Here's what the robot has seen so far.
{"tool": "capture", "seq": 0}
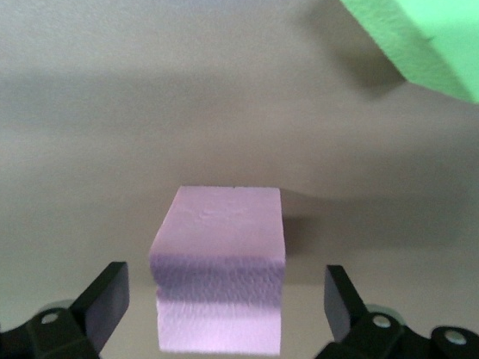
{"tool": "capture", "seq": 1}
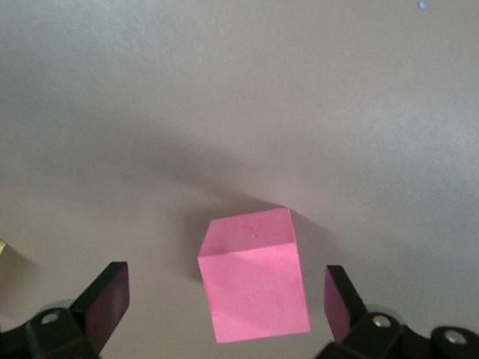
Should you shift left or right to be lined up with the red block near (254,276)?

Hmm, right.

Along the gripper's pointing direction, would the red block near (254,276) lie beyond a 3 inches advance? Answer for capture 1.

No.

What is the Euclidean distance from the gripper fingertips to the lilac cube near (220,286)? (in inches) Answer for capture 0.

1 inch, roughly.

